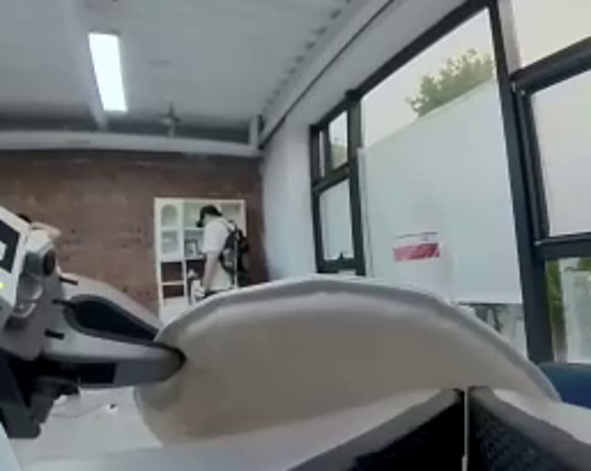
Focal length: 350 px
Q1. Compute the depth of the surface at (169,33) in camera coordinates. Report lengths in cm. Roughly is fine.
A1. The surface at (169,33) sits about 282 centimetres away.

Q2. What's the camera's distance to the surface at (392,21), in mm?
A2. 2083 millimetres from the camera.

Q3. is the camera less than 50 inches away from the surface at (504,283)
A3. no

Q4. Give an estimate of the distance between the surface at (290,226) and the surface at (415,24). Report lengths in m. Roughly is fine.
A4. It comes to 2.37 metres.

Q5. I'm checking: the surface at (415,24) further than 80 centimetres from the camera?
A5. yes

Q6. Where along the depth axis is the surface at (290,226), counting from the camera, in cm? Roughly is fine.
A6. 385 centimetres.

